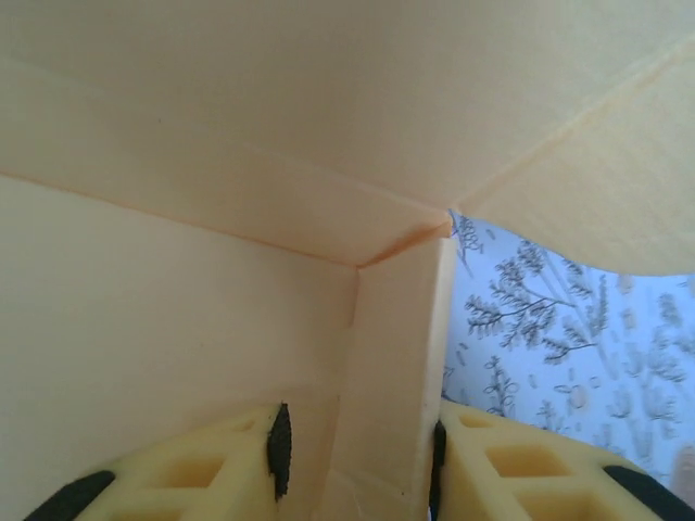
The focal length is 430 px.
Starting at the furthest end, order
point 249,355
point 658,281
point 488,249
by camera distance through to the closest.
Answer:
point 658,281 → point 488,249 → point 249,355

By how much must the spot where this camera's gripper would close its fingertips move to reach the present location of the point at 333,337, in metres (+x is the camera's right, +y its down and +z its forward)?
(-0.006, -0.015, 0.021)

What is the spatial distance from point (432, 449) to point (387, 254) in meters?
0.05

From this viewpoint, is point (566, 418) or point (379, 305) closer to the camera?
point (379, 305)

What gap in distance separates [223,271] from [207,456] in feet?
0.15

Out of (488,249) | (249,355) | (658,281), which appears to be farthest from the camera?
(658,281)

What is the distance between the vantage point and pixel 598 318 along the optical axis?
187 mm

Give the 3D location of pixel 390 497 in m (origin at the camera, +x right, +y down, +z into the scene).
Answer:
(0.008, 0.047, 0.084)

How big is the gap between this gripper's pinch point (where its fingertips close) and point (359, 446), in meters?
0.01

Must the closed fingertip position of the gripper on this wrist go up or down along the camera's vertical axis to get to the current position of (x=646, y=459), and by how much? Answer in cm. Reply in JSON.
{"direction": "down", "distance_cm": 5.5}

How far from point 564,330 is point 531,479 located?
0.13 metres

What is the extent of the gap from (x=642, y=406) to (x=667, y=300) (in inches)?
2.39

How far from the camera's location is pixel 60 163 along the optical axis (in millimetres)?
83

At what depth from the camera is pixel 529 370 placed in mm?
161

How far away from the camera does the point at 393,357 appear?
95 millimetres

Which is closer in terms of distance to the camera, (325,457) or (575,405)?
(325,457)

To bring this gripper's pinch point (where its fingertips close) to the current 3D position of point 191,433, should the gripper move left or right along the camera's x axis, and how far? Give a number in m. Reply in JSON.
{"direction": "left", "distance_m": 0.030}

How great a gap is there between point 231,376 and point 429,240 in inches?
2.23

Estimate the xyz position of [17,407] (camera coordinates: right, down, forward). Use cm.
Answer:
(-6.7, 3.0, 8.4)

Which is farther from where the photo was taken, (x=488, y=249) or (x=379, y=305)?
(x=488, y=249)

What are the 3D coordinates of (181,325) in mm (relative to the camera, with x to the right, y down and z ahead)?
(-39, 15, 99)

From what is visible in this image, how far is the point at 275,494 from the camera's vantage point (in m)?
0.08

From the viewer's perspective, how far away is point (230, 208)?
0.10 meters

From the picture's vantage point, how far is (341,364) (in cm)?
11.4

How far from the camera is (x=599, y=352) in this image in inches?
7.25

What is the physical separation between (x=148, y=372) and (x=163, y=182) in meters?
0.04

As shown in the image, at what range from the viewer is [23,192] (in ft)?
0.29
